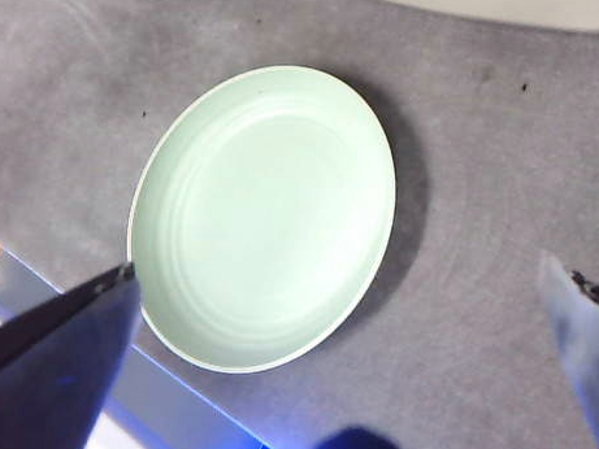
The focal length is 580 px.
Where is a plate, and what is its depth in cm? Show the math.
Location: (263, 216)
Endpoints: (190, 361), (332, 76)
Size in pixels = √((332 − 190)² + (361 − 76)²) = 318 px
Actual size ≈ 19.7 cm
Distance from the camera = focal length × actual size ÷ size in pixels = 580 × 19.7 ÷ 318 = 35.9 cm
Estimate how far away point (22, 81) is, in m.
0.561
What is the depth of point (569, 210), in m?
0.312
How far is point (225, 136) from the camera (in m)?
0.424
